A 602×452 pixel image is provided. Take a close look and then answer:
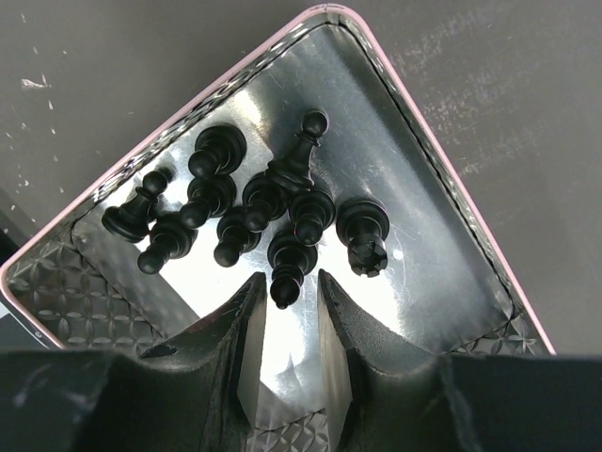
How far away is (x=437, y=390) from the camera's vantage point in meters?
0.03

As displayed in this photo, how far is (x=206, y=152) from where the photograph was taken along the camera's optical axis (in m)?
0.14

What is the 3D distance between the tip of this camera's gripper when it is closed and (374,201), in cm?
5.3

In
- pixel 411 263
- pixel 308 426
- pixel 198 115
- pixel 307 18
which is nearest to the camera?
pixel 307 18

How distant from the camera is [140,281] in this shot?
196 millimetres

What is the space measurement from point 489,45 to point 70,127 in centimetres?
18.6

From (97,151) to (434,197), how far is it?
0.519ft

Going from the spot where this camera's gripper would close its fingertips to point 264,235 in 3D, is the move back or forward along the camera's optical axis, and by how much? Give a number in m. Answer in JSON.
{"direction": "forward", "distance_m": 0.031}

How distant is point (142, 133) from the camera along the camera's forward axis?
169 mm

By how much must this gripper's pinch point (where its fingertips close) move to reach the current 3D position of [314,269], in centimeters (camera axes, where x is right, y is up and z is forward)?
(1.1, 0.0, 3.6)

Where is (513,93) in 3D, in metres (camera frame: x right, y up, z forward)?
(0.088, 0.056, 0.151)

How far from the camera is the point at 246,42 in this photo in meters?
0.15

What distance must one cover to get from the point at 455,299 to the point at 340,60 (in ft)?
0.41

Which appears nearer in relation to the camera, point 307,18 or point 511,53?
point 307,18

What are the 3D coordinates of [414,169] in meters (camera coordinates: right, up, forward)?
(0.050, 0.026, 0.162)

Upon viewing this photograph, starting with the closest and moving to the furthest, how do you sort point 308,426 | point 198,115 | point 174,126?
point 174,126, point 198,115, point 308,426

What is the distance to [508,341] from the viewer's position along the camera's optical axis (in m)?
0.18

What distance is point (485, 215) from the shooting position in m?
0.17

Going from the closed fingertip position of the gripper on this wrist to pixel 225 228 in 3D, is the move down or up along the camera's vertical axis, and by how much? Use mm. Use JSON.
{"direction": "up", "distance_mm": 20}

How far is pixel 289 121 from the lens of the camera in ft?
0.52

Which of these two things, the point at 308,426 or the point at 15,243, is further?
the point at 308,426

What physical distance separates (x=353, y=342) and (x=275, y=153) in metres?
0.10

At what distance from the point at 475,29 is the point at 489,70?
17mm

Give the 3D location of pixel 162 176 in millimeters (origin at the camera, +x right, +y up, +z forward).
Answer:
(-63, 24, 168)

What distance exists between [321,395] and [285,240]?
0.351 ft

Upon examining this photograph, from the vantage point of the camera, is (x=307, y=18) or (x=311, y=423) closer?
(x=307, y=18)

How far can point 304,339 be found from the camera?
7.96 inches
